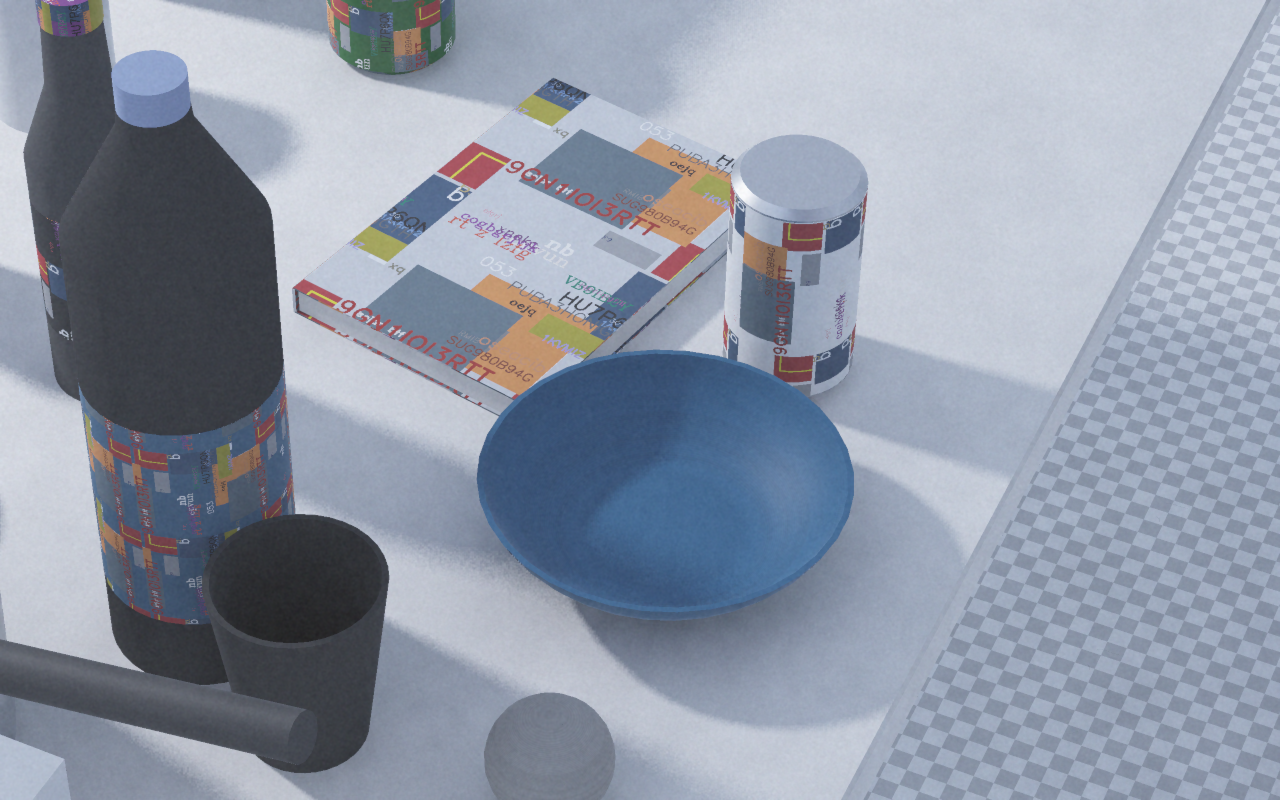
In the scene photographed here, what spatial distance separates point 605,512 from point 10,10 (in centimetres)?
43.9

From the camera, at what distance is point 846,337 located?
61.32 inches

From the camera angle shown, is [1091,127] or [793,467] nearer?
[793,467]

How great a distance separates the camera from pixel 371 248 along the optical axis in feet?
5.333

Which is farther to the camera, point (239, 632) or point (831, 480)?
point (831, 480)

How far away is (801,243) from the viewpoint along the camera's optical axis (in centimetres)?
149.8

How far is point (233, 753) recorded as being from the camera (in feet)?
4.573

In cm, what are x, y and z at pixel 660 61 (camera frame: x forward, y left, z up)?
(177.8, -1.2, 19.1)

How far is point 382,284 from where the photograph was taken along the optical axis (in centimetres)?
160.5

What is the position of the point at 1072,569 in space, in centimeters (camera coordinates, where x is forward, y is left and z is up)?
(247.8, -34.1, -13.4)

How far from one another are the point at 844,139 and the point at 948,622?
1.155 ft

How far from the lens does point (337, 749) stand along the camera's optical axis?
138.0cm

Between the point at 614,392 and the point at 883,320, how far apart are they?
16.5 centimetres

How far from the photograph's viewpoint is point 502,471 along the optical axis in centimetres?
148.9

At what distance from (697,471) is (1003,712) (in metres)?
0.897

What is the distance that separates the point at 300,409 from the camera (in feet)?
5.117

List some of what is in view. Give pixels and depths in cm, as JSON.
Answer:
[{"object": "ball", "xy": [549, 750], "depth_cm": 133.0}, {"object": "can", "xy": [795, 260], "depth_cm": 150.6}]

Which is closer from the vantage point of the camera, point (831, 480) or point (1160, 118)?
point (831, 480)
